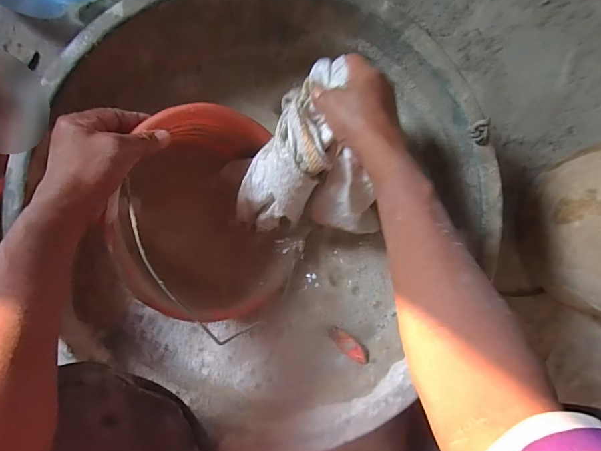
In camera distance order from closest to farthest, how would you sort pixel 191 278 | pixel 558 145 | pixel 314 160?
pixel 314 160, pixel 191 278, pixel 558 145

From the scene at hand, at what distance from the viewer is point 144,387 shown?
34.6 cm

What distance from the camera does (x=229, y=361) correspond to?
1.723 feet

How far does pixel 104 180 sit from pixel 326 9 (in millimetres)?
306

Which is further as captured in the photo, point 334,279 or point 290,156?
point 334,279

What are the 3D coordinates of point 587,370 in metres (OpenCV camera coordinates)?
(0.474, 0.240, 0.659)

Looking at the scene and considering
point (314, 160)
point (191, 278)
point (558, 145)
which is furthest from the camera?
point (558, 145)

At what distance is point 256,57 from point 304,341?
1.248ft

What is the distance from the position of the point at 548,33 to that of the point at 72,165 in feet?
2.352

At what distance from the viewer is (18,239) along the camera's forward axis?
1.020ft

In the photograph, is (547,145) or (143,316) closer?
(143,316)

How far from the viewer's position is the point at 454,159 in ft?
1.609

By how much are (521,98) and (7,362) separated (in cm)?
72.9

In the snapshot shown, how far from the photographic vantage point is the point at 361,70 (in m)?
0.389

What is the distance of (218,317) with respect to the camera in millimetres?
479

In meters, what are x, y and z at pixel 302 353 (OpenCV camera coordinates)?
(0.003, 0.168, 0.533)

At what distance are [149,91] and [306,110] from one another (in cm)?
22.4

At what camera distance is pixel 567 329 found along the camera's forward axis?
2.186ft

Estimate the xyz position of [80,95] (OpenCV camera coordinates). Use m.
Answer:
(-0.244, -0.144, 0.452)

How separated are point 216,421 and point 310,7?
0.481 meters

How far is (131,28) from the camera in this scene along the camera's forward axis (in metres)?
0.441

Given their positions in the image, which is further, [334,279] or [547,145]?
[547,145]

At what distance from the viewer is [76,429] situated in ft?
0.949
